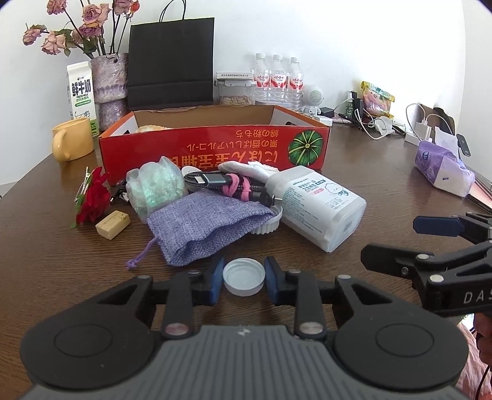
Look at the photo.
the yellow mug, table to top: 7.5 centimeters
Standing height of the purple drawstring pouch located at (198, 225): 3.9 centimeters
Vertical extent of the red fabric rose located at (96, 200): 4.6 centimeters
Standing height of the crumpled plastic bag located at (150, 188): 5.6 centimeters
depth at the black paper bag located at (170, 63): 53.9 centimeters
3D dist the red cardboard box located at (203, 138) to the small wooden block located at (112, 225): 15.4 centimeters
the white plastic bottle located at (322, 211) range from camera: 18.0 centimeters
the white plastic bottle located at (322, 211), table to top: 4.6 centimeters
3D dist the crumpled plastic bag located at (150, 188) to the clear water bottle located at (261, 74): 65.5 centimeters
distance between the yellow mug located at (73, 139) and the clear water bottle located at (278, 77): 63.9 centimeters
